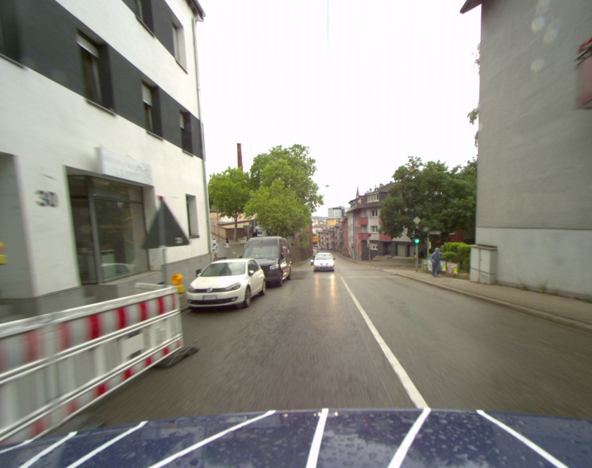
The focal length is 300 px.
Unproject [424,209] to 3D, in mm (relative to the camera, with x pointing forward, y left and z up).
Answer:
(31886, -14198, 2599)

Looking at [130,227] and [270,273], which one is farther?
[270,273]

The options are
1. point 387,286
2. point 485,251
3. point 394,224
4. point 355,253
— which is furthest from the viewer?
point 355,253

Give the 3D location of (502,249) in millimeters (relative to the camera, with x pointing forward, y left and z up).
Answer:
(10273, -7599, -578)

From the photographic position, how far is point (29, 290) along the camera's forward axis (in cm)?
597

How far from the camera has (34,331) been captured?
19.5 ft

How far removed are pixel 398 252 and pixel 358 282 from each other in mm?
32512

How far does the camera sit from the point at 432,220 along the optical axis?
1213 inches

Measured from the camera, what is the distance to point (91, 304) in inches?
311

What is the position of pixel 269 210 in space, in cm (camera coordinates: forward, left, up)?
(4028, 311, 292)

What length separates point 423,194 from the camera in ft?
114

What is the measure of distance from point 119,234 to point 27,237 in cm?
506

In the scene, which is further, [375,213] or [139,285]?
[375,213]

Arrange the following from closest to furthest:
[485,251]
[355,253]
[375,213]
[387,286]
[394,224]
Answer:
[485,251] < [387,286] < [394,224] < [375,213] < [355,253]

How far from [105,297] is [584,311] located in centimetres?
1143

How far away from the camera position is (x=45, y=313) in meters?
6.13

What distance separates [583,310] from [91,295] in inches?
467

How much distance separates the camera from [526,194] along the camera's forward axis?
8.97m

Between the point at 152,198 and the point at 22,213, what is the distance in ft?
14.0

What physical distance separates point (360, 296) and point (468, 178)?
26510 mm

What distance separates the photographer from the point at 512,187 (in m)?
9.75

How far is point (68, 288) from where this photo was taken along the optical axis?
267 inches

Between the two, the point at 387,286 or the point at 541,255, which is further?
the point at 387,286
